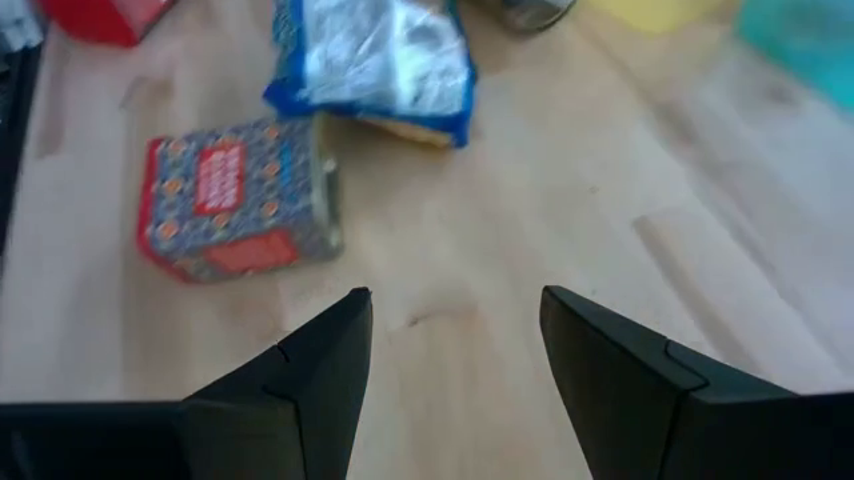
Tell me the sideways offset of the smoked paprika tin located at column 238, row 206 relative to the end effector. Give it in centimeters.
9.2 centimeters left
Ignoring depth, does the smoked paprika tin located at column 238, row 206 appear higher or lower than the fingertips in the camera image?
higher
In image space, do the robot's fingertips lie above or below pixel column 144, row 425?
above
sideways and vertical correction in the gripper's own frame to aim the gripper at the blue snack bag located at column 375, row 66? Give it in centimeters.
3.8 centimeters left, 6.0 centimeters up
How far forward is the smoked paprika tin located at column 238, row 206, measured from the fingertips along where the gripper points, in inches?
3.3 inches
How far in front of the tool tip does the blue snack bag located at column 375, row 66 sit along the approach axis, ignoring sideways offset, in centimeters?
16.1 centimeters
